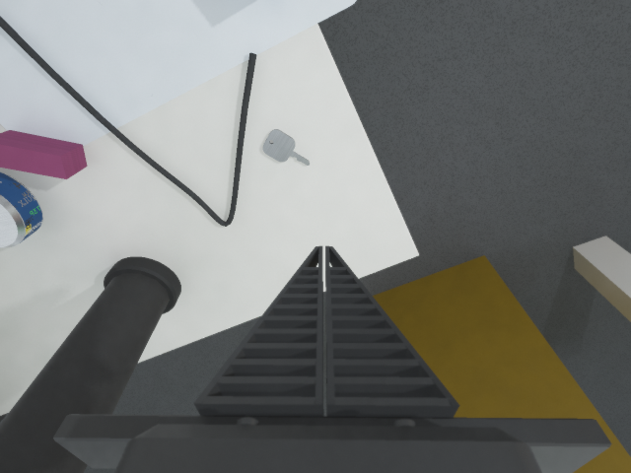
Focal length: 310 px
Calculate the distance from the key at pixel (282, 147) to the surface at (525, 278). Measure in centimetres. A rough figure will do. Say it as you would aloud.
one hundred thirty-six centimetres

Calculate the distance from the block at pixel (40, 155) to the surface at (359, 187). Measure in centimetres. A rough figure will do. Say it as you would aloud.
thirty centimetres

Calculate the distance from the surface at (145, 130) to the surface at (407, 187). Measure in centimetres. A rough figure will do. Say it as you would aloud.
eighty-nine centimetres

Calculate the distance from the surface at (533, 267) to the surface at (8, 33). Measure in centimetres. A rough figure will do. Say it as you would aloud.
one hundred fifty-five centimetres

